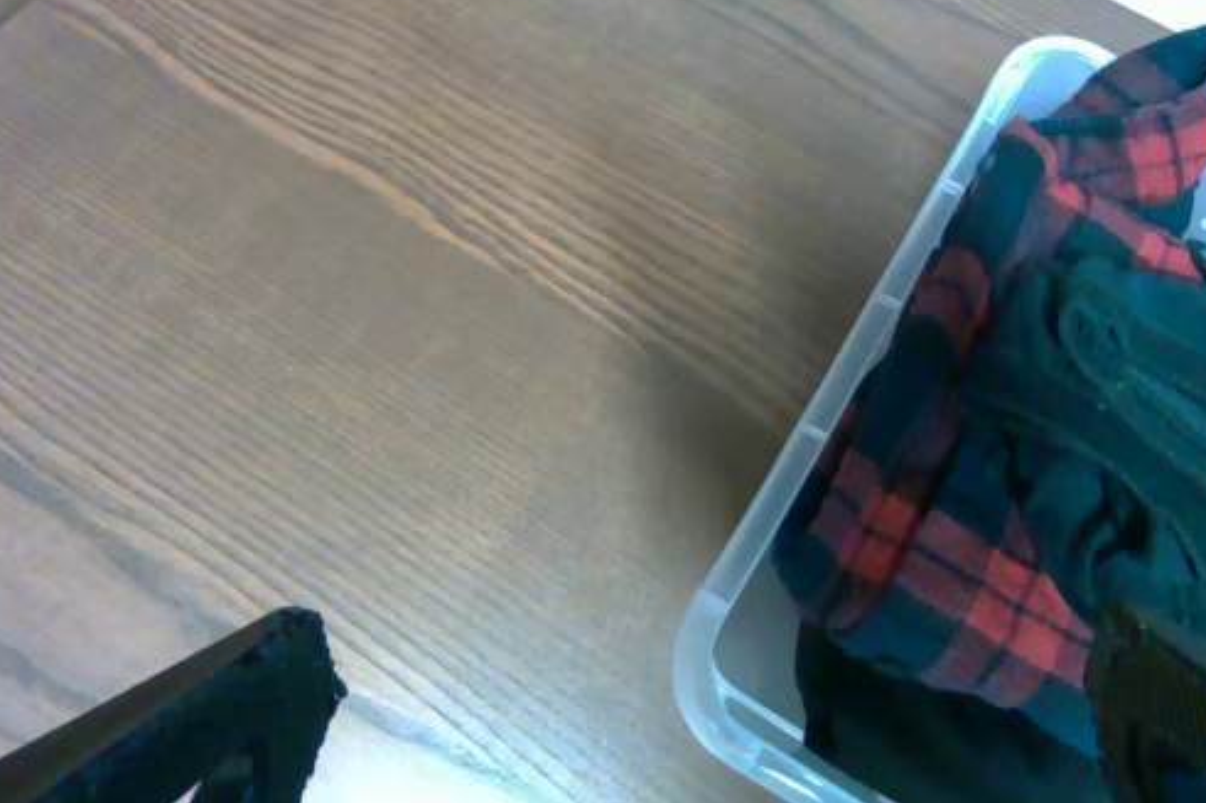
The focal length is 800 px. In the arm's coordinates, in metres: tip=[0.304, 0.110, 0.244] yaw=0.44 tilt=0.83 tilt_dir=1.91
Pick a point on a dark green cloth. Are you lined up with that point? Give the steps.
Dark green cloth: pixel (922, 742)
Where the gripper would land if lowered vertically: (618, 665)
Gap right in the picture ~ 0.093 m
Gap up in the picture ~ -0.023 m
Picture right, in the arm's axes = (cos(yaw), sin(yaw)) = (cos(0.44), sin(0.44)) = (0.905, 0.426)
Picture up, in the arm's axes = (-sin(yaw), cos(yaw)) = (-0.426, 0.905)
Move = gap right * picture right + gap up * picture up = 0.093 * (0.905, 0.426) + (-0.023) * (-0.426, 0.905) = (0.094, 0.019) m
Goal = tip + move = (0.304, 0.110) + (0.094, 0.019) = (0.398, 0.129) m
Distance to move = sqrt(0.094**2 + 0.019**2) = 0.096 m
Lined up (within 0.02 m)? 0.096 >= 0.02, so no
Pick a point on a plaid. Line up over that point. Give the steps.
Plaid: pixel (907, 561)
Where the gripper would land if lowered vertically: (618, 665)
Gap right in the picture ~ 0.081 m
Gap up in the picture ~ 0.029 m
Picture right, in the arm's axes = (cos(yaw), sin(yaw)) = (cos(0.44), sin(0.44)) = (0.905, 0.426)
Picture up, in the arm's axes = (-sin(yaw), cos(yaw)) = (-0.426, 0.905)
Move = gap right * picture right + gap up * picture up = 0.081 * (0.905, 0.426) + 0.029 * (-0.426, 0.905) = (0.061, 0.061) m
Goal = tip + move = (0.304, 0.110) + (0.061, 0.061) = (0.365, 0.171) m
Distance to move = sqrt(0.061**2 + 0.061**2) = 0.086 m
Lined up before moving (within 0.02 m)? 0.086 >= 0.02, so no
